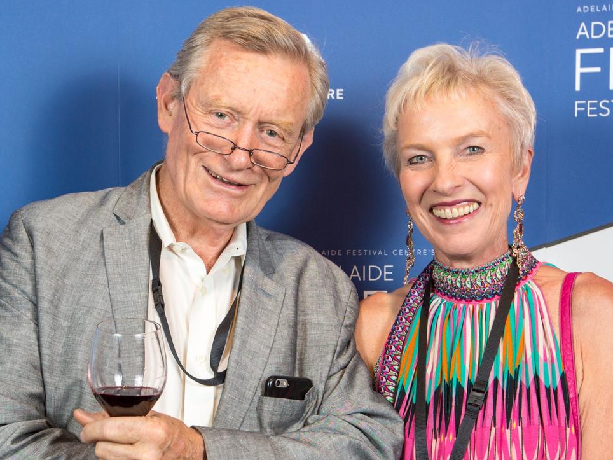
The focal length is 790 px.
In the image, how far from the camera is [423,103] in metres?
2.49

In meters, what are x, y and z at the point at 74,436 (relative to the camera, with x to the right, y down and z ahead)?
(-0.64, 0.57, 2.18)

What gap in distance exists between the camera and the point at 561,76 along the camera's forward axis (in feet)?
10.1

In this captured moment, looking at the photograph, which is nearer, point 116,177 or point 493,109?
point 493,109

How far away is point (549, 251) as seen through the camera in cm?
312

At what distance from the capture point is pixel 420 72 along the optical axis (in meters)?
2.54

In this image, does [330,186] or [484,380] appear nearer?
[484,380]

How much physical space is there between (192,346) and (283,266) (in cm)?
39

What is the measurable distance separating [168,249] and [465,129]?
3.27ft

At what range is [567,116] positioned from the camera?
3079 mm

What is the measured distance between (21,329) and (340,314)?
0.96 metres

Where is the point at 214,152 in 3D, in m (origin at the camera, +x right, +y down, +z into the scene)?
(-0.28, -0.23, 2.38)

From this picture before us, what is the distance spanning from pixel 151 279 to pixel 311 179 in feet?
3.44

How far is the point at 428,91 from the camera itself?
8.20 ft

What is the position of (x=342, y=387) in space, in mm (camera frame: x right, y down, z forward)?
(109, 476, 2392)

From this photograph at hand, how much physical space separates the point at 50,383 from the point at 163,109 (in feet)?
3.07

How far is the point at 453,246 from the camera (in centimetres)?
246

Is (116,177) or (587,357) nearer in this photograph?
(587,357)

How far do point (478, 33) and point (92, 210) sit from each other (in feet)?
5.43

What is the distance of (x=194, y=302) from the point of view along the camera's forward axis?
2413 millimetres

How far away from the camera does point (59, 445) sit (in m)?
2.05
